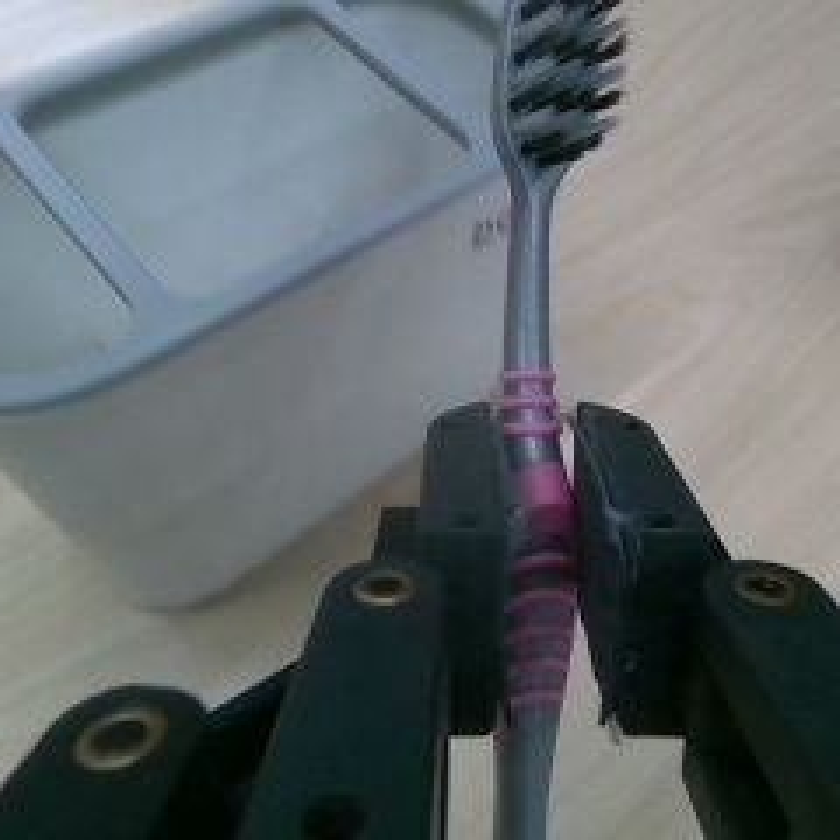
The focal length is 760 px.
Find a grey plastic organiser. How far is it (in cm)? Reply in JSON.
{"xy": [208, 341], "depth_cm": 13.0}
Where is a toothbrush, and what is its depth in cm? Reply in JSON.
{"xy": [561, 40], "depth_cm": 9.8}
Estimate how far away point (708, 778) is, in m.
0.07
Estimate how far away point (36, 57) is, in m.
0.34
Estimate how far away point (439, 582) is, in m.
0.07
